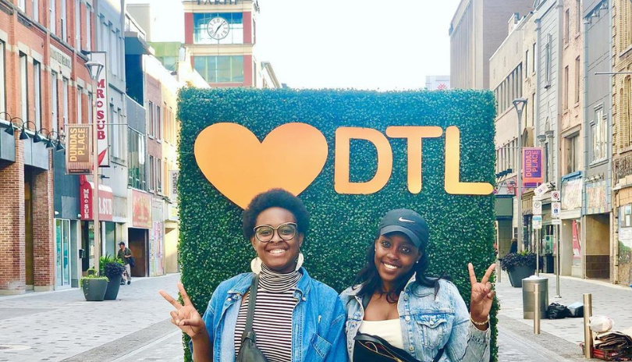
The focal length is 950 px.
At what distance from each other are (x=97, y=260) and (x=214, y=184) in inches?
721

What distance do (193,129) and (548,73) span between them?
3892 centimetres

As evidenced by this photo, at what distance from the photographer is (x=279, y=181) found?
869 cm

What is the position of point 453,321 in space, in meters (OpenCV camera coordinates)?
(0.74, 0.76, 5.11)

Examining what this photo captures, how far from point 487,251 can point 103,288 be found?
60.0 ft

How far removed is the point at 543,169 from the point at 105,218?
2009cm

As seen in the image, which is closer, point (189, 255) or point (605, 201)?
point (189, 255)

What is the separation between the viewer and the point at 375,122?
8805 mm

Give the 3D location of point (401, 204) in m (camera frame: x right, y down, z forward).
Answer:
(0.78, 0.22, 8.66)

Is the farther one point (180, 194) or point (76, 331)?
point (76, 331)

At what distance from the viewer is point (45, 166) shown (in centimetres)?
3102

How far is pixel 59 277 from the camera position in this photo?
107 feet

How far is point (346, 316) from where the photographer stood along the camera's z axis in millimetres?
4918

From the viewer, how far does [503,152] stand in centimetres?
6150

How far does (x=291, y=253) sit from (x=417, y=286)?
775 mm

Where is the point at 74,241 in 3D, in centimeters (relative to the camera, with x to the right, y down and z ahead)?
(-882, 221, 3478)

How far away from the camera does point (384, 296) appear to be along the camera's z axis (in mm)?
5137

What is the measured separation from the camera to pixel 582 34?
3831 cm

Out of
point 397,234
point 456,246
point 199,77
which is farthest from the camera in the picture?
point 199,77

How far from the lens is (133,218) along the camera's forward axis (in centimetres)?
4528

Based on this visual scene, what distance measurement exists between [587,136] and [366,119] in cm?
3097

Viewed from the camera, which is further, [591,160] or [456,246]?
[591,160]

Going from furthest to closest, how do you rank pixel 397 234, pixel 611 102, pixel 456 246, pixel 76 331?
pixel 611 102 → pixel 76 331 → pixel 456 246 → pixel 397 234
